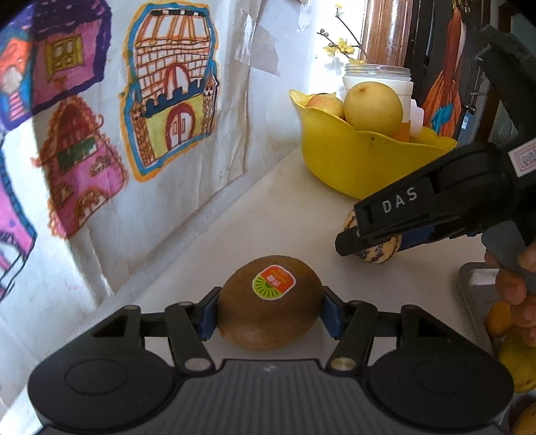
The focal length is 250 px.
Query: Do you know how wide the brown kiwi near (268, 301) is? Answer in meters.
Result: 0.05 m
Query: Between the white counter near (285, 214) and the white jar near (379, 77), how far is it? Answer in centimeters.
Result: 18 cm
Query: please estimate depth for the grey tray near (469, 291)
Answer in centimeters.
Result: 18 cm
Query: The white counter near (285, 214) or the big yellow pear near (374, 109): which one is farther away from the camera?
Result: The white counter
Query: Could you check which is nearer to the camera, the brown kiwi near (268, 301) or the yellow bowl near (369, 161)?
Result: The brown kiwi
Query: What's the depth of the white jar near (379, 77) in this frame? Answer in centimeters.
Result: 20 cm
